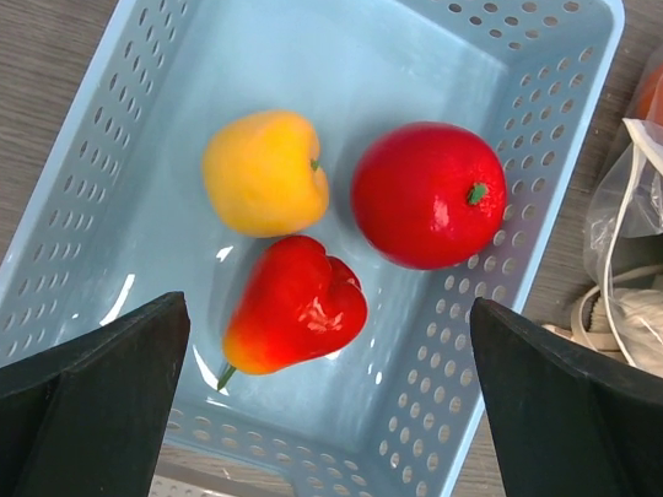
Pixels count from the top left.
For a person facing the camera, which one is on their left, the red pepper located at (x=298, y=306) or the round red fruit located at (x=429, y=195)?
=> the round red fruit
If a box is put right beside the round red fruit located at (x=429, y=195) on its right-hand side in the picture, is it horizontally closer to the red pepper located at (x=298, y=306) than the round red fruit located at (x=429, y=195) is?
=> no
Viewing this photo on a small screen that starts at the top and scrolls down, which of the red pepper located at (x=298, y=306) or the round red fruit located at (x=429, y=195) comes into view first?
=> the round red fruit
A scan reads the image's pixels row by row starting from the top. Which does it reach first, the red pepper located at (x=298, y=306) or the yellow fruit located at (x=265, y=173)?
=> the yellow fruit
